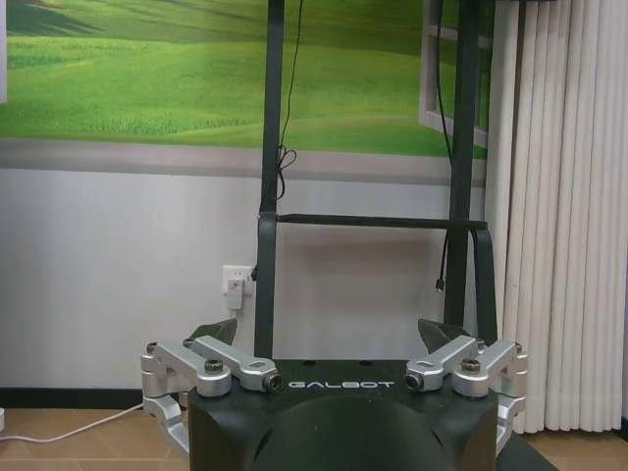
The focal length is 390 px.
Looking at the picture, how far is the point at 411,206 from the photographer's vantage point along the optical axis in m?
1.160

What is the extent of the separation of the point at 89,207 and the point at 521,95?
4.064ft

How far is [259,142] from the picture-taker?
1.120 meters

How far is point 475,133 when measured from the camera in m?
1.157

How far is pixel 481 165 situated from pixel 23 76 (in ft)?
4.411

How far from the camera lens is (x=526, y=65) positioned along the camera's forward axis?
1019 millimetres

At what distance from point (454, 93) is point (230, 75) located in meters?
0.663

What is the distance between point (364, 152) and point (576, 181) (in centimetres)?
58.0

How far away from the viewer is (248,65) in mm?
1106

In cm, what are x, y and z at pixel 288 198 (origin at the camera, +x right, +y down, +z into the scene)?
(-5.8, -11.7, 113.5)

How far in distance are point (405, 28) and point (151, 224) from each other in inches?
37.02

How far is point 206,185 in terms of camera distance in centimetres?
111.6

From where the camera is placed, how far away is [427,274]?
1.175 m

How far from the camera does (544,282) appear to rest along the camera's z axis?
1.041m

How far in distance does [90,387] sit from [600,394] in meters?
1.450

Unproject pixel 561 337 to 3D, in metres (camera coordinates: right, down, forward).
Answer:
(0.696, 0.272, 1.047)

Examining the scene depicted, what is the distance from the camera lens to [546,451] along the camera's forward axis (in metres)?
1.001

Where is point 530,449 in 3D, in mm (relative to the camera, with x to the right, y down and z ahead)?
(498, 476, 855)
